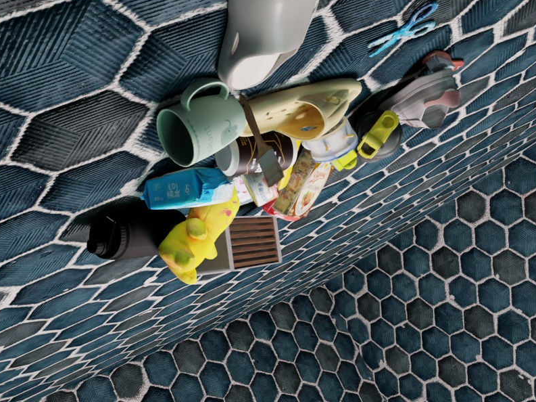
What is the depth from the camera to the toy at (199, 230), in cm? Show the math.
Edge pixels: (235, 190), (171, 271)
True span across the line of sight ≈ 19.0 cm
Apparent span = sqrt((235 - 171)^2 + (271 - 190)^2) = 103 px
Focal length ≈ 620 px
Distance from the camera = focal length * true span / apparent span = 620 * 19.0 / 103 = 114.4 cm
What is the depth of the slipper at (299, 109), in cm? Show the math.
Edge pixels: (253, 114), (362, 87)
True span across the line of sight ≈ 18.4 cm
Apparent span = sqrt((362 - 253)^2 + (114 - 87)^2) = 112 px
Distance from the camera = focal length * true span / apparent span = 620 * 18.4 / 112 = 101.9 cm
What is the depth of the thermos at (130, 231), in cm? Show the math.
Edge pixels: (91, 223), (184, 219)
True span across the line of sight ≈ 16.8 cm
Apparent span = sqrt((184 - 91)^2 + (223 - 219)^2) = 93 px
Distance from the camera = focal length * true span / apparent span = 620 * 16.8 / 93 = 112.0 cm
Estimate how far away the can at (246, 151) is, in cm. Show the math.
Edge pixels: (214, 158), (297, 148)
True span across the line of sight ≈ 14.0 cm
Apparent span = sqrt((297 - 214)^2 + (158 - 148)^2) = 84 px
Distance from the camera = focal length * true span / apparent span = 620 * 14.0 / 84 = 103.3 cm
